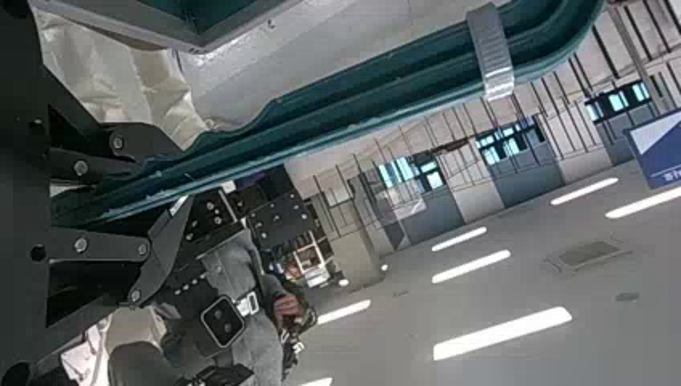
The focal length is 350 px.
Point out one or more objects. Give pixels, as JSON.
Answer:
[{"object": "handle", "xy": [403, 86]}]

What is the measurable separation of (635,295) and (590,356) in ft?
2.730

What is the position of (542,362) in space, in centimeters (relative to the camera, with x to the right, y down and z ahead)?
(146.4, 121.9, 254.0)

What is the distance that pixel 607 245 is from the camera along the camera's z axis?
382.4cm

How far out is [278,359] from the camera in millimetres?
1133

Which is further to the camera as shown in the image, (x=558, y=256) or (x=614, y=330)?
(x=558, y=256)

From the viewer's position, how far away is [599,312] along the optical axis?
2.775m

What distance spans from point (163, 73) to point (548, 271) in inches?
165.20

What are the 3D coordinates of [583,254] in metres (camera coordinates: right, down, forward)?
(2.700, 0.650, 3.875)

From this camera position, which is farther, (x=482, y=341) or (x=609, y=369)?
(x=482, y=341)

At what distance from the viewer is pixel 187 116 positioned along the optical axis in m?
1.221

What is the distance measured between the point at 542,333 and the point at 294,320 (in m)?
2.593

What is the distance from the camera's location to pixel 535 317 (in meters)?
3.127

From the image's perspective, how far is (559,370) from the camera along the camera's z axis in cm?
238.6

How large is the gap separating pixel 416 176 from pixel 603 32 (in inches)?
174.41

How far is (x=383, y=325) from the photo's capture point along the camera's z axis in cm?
458.4

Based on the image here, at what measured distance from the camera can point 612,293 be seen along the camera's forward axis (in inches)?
116.01
